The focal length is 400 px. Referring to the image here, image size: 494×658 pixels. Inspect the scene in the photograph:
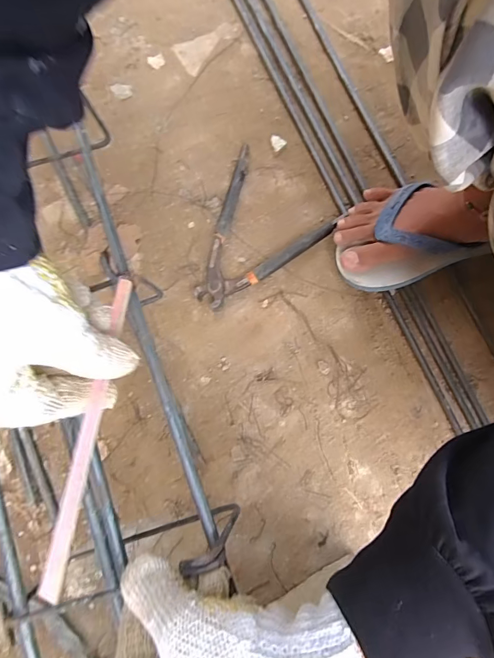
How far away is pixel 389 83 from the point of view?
511 millimetres

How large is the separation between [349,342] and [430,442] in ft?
0.480

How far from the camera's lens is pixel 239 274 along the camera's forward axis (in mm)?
504

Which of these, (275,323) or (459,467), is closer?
(459,467)

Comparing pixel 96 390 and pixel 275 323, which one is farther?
pixel 275 323

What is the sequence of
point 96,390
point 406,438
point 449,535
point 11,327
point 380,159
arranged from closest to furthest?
1. point 449,535
2. point 11,327
3. point 96,390
4. point 406,438
5. point 380,159

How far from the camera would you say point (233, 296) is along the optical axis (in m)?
0.501

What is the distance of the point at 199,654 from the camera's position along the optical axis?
18.1 centimetres

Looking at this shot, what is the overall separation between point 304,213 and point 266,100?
0.170 meters

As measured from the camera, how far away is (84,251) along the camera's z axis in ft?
1.733

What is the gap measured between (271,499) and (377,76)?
55.2 centimetres

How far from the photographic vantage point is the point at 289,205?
0.514 m

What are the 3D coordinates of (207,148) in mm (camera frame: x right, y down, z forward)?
(-44, -238, 542)

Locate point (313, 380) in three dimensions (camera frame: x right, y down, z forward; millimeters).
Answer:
(84, 60, 467)

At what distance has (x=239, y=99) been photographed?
548 millimetres

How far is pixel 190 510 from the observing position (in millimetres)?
466

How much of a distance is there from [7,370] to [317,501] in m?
0.351

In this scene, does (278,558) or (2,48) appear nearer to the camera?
(2,48)

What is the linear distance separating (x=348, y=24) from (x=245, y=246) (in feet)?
1.137

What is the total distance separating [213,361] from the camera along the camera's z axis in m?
0.490

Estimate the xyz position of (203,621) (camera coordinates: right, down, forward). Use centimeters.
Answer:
(-1.7, 13.4, 19.0)

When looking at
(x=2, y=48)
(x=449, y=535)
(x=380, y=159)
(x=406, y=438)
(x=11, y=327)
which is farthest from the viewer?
(x=380, y=159)

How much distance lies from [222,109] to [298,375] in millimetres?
368
